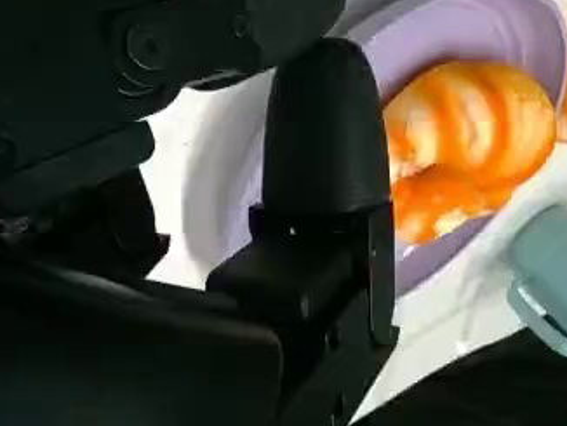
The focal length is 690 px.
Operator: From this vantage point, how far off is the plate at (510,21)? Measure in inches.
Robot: 11.6in.
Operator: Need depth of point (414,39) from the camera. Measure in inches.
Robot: 11.0in.
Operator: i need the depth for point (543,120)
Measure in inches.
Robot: 11.9in.
